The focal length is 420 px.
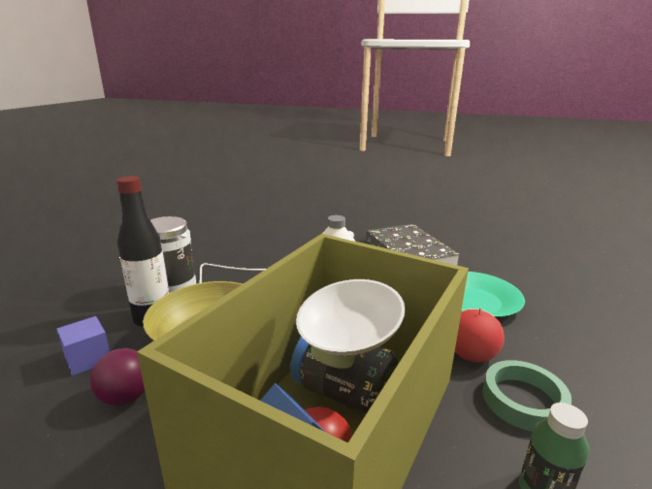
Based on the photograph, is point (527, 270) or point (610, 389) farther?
point (527, 270)

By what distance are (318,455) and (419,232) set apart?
2.469ft

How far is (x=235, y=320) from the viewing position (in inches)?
17.34

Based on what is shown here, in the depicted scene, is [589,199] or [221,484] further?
[589,199]

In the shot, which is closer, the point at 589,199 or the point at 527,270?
the point at 527,270

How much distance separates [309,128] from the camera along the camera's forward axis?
2.50 meters

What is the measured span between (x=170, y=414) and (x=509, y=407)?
14.79 inches

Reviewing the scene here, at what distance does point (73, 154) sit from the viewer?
1.77 metres

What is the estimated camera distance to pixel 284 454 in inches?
11.52

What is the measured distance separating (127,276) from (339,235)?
1.097 ft

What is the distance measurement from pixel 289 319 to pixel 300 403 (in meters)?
0.10

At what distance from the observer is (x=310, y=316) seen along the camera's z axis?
478 mm

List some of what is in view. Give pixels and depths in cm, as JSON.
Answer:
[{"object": "bottle", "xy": [140, 251], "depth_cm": 61.6}, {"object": "bowl", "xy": [350, 316], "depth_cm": 48.1}, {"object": "cube", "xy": [82, 343], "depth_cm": 55.8}, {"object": "book", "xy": [411, 243], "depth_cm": 91.8}]

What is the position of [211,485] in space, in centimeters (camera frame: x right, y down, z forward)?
(-9.9, 20.8, 36.4)

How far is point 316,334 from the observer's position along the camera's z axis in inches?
18.15

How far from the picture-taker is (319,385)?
494 mm

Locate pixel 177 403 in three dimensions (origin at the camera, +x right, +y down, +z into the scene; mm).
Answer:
(-121, 129, 344)

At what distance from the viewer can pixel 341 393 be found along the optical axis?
481mm
